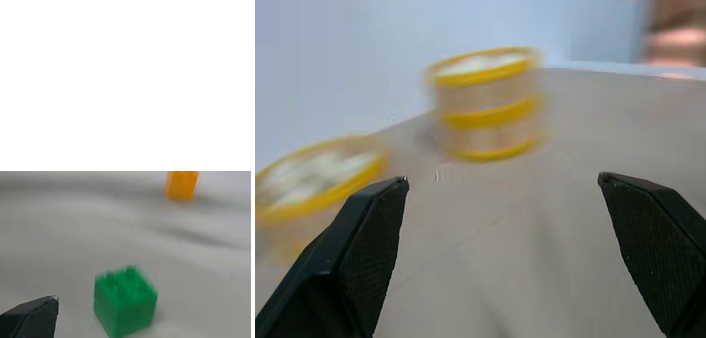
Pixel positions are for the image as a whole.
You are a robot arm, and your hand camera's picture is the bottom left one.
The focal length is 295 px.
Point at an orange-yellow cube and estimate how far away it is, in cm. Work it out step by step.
Location: (182, 176)
Edge pixels: (166, 176), (197, 180)
Size in pixels = √((197 - 166)² + (180 - 176)²) = 31 px
Real size ≈ 3.5 cm
Distance = focal length × real size / size in pixels = 295 × 3.5 / 31 = 33.3 cm
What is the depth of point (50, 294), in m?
0.21
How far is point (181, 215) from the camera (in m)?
0.32
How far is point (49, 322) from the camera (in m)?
0.09
